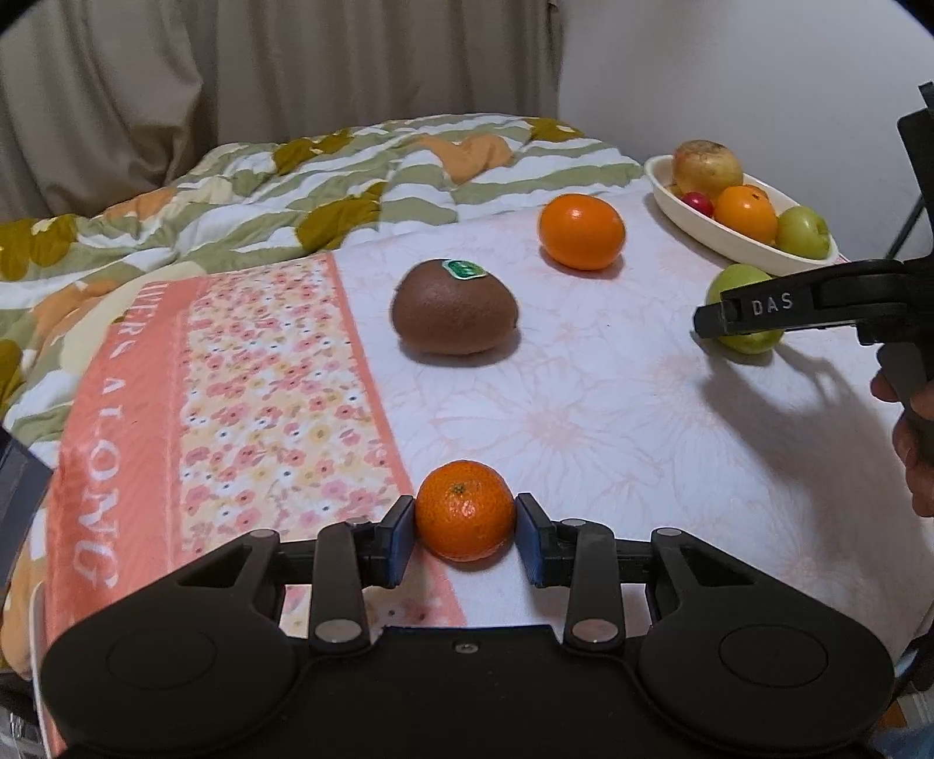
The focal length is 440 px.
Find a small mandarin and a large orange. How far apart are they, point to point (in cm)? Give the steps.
Small mandarin: pixel (464, 509), depth ≈ 13.5 cm
Large orange: pixel (580, 230), depth ≈ 24.6 cm
Gap across the image ≈ 15.7 cm
Depth gap = 24.6 − 13.5 = 11.1 cm
Straight-line distance = √(gap across the image² + depth gap²) = √(15.7² + 11.1²) = 19.2 cm
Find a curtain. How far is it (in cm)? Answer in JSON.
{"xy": [264, 63], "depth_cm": 85.4}
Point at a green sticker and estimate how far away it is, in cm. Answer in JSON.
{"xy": [464, 270], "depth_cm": 20.4}
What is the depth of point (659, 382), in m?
0.212
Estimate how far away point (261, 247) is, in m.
0.610
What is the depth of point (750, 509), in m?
0.165
